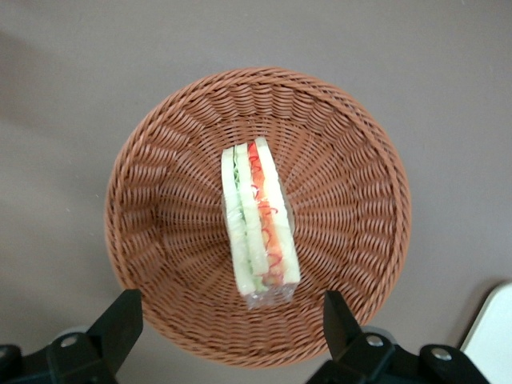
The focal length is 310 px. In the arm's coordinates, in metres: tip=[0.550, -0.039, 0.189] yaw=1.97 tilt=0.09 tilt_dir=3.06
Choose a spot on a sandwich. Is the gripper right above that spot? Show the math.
Sandwich: at (258, 220)
Where the gripper would land: (237, 258)
Gap right in the image ≈ 0.016 m
Gap up in the image ≈ 0.025 m
Image right, in the arm's axes = (cos(yaw), sin(yaw)) = (cos(1.97), sin(1.97)) = (-0.389, 0.921)
Image up, in the arm's axes = (-sin(yaw), cos(yaw)) = (-0.921, -0.389)
Move = gap right × image right + gap up × image up = 0.016 × (-0.389, 0.921) + 0.025 × (-0.921, -0.389) = (-0.029, 0.005) m
Goal = tip + move = (0.550, -0.039) + (-0.029, 0.005) = (0.521, -0.034) m
Distance to move = √((-0.029)² + 0.005²) = 0.029 m
Lined up (within 0.02 m)? 0.029 ≥ 0.02, so no
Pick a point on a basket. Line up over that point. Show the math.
Basket: at (160, 160)
Where the gripper would land: (237, 258)
Gap right in the image ≈ -0.079 m
Gap up in the image ≈ 0.076 m
Image right, in the arm's axes = (cos(yaw), sin(yaw)) = (cos(1.97), sin(1.97)) = (-0.389, 0.921)
Image up, in the arm's axes = (-sin(yaw), cos(yaw)) = (-0.921, -0.389)
Move = gap right × image right + gap up × image up = -0.079 × (-0.389, 0.921) + 0.076 × (-0.921, -0.389) = (-0.039, -0.102) m
Goal = tip + move = (0.550, -0.039) + (-0.039, -0.102) = (0.511, -0.141) m
Distance to move = √((-0.039)² + (-0.102)²) = 0.109 m
Already lined up (within 0.02 m)? 0.109 ≥ 0.02, so no
